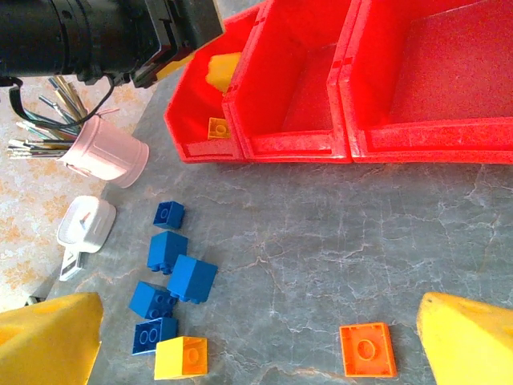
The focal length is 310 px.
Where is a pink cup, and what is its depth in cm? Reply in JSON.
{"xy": [104, 152], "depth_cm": 49.7}
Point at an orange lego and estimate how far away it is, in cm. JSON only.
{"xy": [367, 353], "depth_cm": 21.0}
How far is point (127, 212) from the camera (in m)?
0.515
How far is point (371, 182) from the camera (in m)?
0.269
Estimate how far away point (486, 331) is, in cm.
6.8
